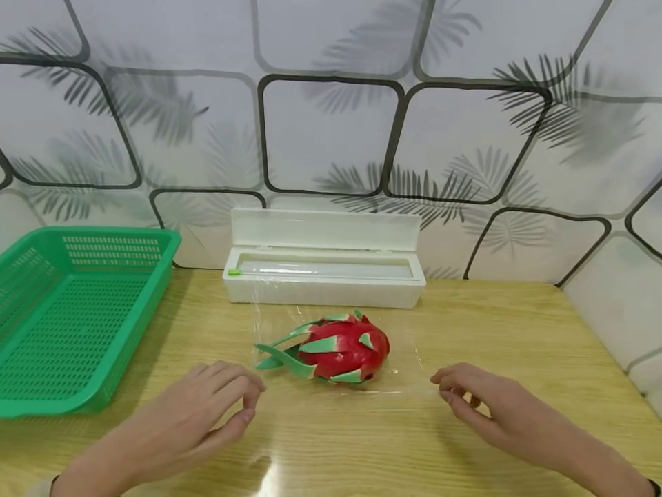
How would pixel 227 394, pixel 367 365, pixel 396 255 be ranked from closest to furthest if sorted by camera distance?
pixel 227 394, pixel 367 365, pixel 396 255

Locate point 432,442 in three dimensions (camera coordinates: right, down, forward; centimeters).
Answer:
(13.0, 27.6, 43.1)

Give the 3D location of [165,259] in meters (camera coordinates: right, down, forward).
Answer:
(-0.269, 0.019, 0.523)

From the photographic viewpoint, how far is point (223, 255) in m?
0.63

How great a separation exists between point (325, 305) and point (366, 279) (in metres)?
0.08

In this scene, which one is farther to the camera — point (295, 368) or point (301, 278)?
point (301, 278)

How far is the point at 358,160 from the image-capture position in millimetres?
516

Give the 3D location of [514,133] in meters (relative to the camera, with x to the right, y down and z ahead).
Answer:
(0.258, -0.179, 0.481)

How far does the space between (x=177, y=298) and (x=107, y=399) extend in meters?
0.21

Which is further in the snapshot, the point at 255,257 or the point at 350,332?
the point at 255,257

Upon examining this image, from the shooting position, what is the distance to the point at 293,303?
0.54 meters

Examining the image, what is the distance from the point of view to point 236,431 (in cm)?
30.7

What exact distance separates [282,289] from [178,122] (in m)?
0.31

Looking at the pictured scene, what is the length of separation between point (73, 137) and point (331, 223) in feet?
1.36

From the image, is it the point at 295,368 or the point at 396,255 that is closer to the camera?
the point at 295,368

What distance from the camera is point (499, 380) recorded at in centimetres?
35.8

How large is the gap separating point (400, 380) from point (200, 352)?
11.92 inches

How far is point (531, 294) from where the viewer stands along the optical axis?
66.2cm

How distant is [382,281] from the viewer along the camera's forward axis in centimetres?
55.9

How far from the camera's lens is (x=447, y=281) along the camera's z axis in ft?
2.21

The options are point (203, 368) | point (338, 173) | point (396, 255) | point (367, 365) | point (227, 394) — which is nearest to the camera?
point (227, 394)

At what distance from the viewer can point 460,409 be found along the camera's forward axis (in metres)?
0.36

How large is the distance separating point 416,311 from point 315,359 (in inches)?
9.20
